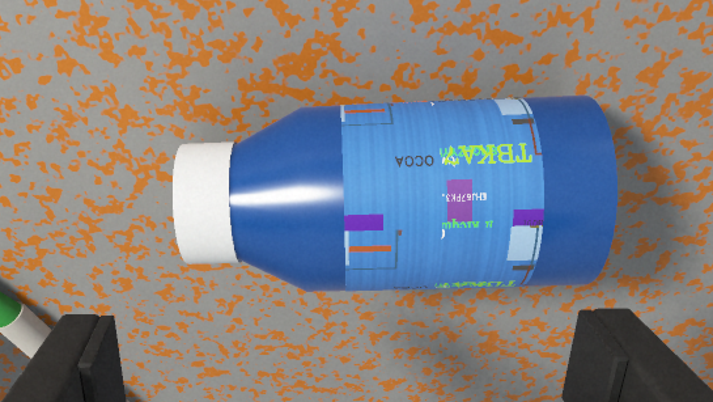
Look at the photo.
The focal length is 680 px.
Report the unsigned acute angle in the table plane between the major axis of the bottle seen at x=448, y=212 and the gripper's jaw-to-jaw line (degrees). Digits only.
4

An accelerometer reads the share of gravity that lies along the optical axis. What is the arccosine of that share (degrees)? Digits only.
41

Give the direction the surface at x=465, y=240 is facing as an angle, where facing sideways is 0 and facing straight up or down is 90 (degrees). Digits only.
74

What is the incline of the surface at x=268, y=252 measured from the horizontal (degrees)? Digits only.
27

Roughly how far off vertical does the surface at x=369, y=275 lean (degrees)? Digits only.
80

